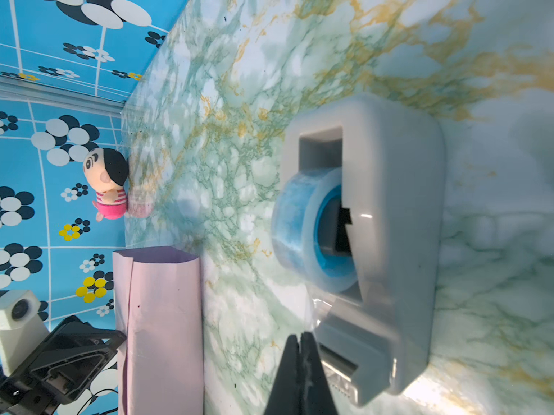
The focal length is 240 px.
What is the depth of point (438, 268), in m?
0.107
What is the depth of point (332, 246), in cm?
8.7
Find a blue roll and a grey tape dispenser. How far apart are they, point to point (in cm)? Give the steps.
Blue roll: at (302, 223), depth ~ 8.3 cm
Grey tape dispenser: at (395, 243), depth ~ 8.4 cm
Difference in the image plane ~ 3.3 cm
Depth difference = 8.4 - 8.3 = 0.1 cm
Total distance = sqrt(difference in the image plane**2 + depth difference**2) = sqrt(3.3**2 + 0.1**2) = 3.3 cm
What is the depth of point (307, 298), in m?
0.164
